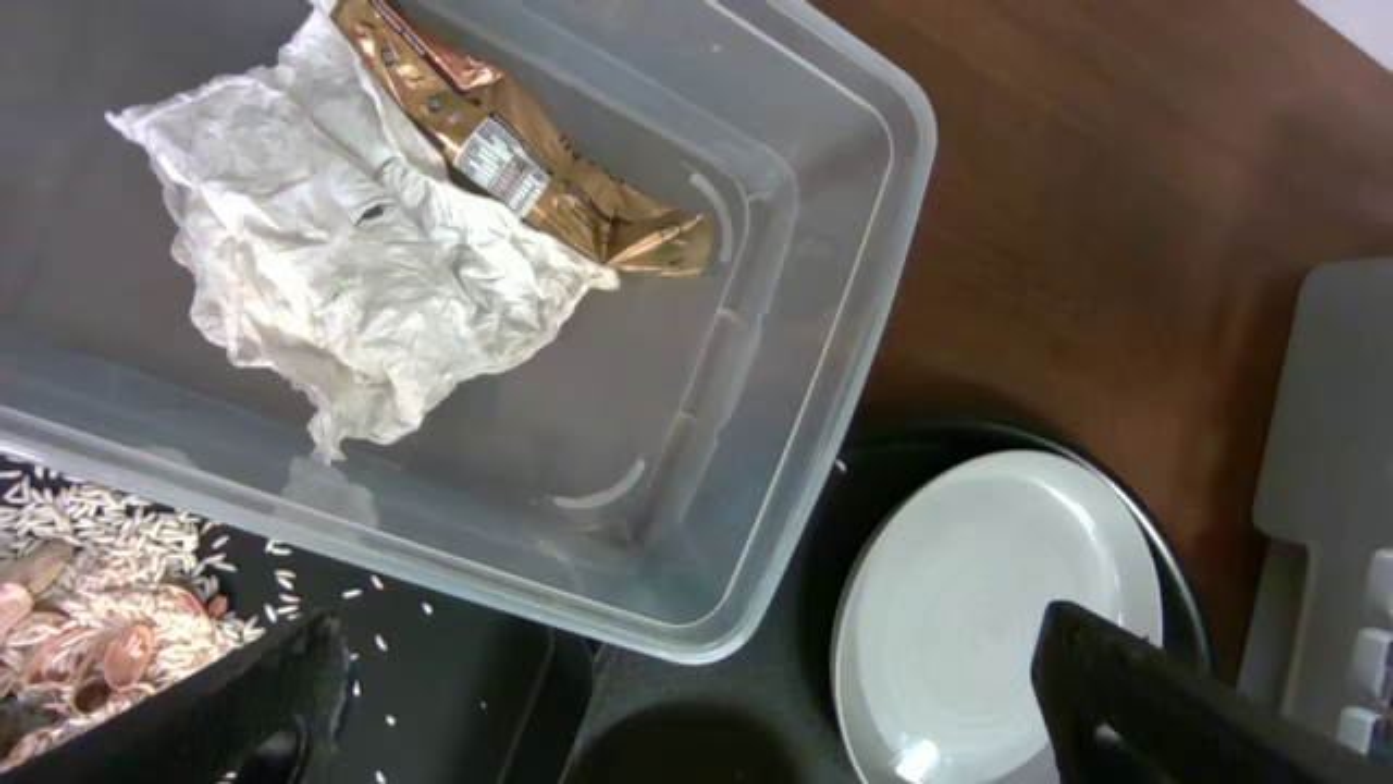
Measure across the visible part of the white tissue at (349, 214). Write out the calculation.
Real size ≈ 9.6 cm
Endpoints: (214, 342), (426, 142)
Apparent size = √((426 − 214)² + (342 − 142)²) = 291 px
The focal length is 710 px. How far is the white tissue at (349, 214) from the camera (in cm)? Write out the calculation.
Distance = focal length × real size / apparent size = 710 × 9.6 / 291 = 23.4 cm
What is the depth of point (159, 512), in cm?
23.5
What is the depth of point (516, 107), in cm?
25.0
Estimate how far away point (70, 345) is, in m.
0.231
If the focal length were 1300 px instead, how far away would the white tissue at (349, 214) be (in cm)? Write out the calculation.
Distance = focal length × real size / apparent size = 1300 × 9.6 / 291 = 42.9 cm
